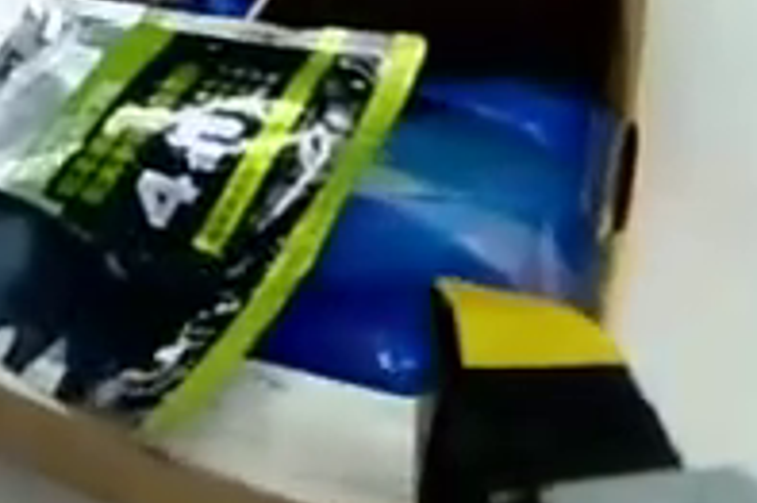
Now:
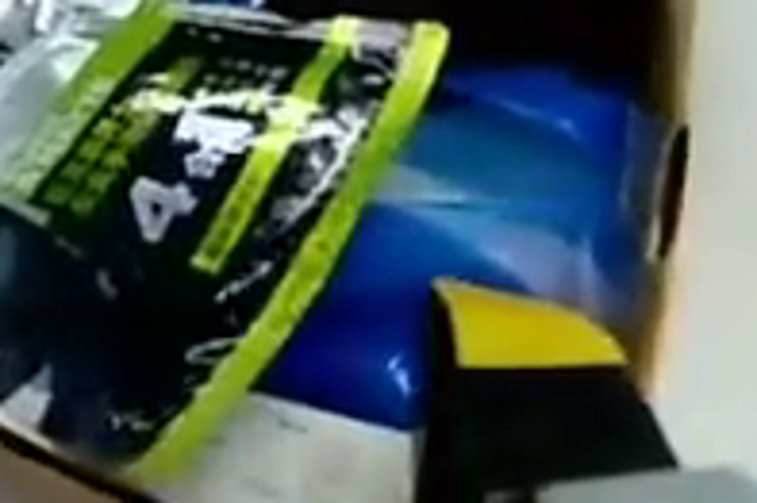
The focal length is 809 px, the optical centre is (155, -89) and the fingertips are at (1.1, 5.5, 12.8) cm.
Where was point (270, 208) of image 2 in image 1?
[264, 198]
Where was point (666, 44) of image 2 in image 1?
[621, 55]
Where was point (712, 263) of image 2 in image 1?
[667, 254]
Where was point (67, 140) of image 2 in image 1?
[76, 138]
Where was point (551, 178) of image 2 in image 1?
[518, 175]
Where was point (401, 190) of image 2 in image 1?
[383, 184]
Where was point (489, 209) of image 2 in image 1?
[460, 200]
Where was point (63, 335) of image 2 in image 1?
[73, 313]
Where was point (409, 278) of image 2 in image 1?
[391, 263]
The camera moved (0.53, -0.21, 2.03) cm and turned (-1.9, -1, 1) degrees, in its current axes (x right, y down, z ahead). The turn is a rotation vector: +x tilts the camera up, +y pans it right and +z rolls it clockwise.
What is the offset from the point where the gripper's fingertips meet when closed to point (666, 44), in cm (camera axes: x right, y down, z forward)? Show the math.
In image 1: (621, 55)
Lens distortion: too large to triangulate
Estimated depth ≈ 14.7 cm
Right of the camera ≈ 10.9 cm
Down from the camera ≈ 2.8 cm
From the fingertips = (right, down, depth) - fingertips = (10.9, 2.8, 14.7) - (1.1, 5.5, 12.8) = (9.8, -2.7, 1.9) cm
Is that point where the fingertips would close? no
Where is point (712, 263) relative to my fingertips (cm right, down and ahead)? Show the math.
In image 1: (667, 254)
Lens distortion: too large to triangulate
Estimated depth ≈ 16.8 cm
Right of the camera ≈ 15.3 cm
Down from the camera ≈ 9.7 cm
From the fingertips = (right, down, depth) - fingertips = (15.3, 9.7, 16.8) - (1.1, 5.5, 12.8) = (14.2, 4.2, 4.0) cm
Is that point where the fingertips would close? no
